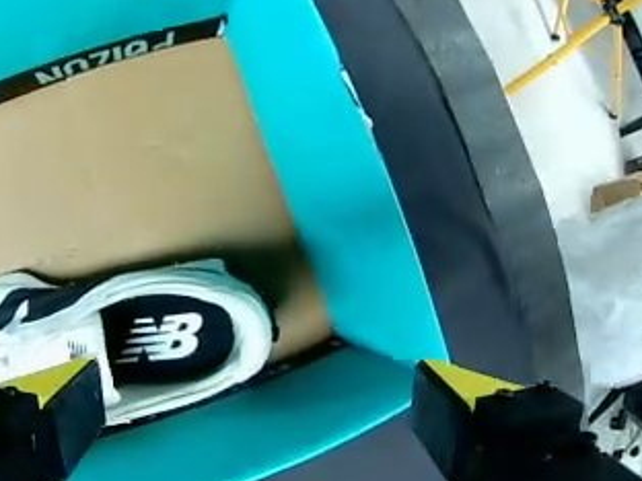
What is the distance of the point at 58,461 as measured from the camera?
0.244 feet

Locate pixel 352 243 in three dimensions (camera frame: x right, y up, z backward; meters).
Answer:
(0.019, -0.002, -0.259)

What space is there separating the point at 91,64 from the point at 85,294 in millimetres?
186

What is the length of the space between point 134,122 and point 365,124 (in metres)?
0.200

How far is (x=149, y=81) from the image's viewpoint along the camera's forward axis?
310 mm

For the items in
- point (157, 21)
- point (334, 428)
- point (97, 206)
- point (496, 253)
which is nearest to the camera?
point (334, 428)

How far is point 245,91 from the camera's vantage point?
1.099ft

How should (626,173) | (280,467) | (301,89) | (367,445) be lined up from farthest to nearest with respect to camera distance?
1. (626,173)
2. (367,445)
3. (301,89)
4. (280,467)

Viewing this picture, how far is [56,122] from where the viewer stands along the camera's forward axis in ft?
0.931

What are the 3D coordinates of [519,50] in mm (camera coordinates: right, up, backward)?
(845, 753, -1529)

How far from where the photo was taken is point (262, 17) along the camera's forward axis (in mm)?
251

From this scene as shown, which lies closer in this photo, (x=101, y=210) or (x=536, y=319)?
(x=101, y=210)

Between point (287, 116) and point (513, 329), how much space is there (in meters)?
0.326

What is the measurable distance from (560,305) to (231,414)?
397 millimetres

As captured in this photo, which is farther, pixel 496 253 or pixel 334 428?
pixel 496 253

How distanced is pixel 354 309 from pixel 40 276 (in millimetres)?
234

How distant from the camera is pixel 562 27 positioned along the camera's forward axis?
5.111ft

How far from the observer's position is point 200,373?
267 millimetres

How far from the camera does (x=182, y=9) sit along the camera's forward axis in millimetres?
263

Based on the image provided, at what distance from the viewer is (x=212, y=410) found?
0.902 feet

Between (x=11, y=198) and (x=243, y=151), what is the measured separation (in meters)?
0.192

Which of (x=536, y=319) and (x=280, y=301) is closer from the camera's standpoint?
(x=280, y=301)

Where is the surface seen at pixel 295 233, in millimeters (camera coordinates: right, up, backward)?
(-20, 6, -342)
